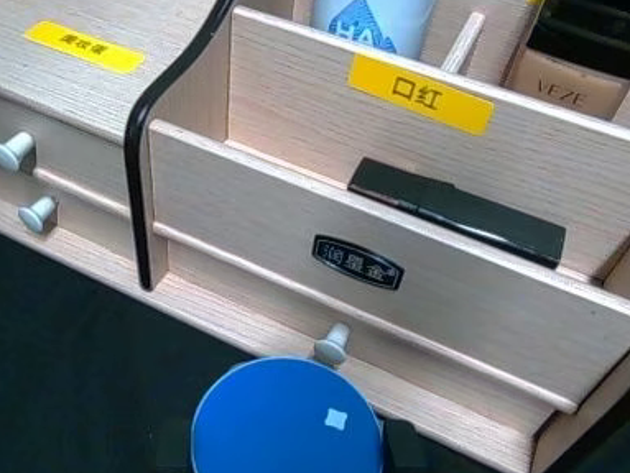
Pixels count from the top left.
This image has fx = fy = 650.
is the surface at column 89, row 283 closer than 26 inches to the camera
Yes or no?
Yes.
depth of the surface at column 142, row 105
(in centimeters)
Roughly 20.7 centimeters.
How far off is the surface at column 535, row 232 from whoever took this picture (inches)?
Roughly 9.2 inches.
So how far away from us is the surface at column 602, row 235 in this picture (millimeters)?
Roughly 232 millimeters.
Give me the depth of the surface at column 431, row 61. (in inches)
Roughly 11.0 inches.
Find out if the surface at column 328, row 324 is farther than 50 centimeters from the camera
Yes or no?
No.
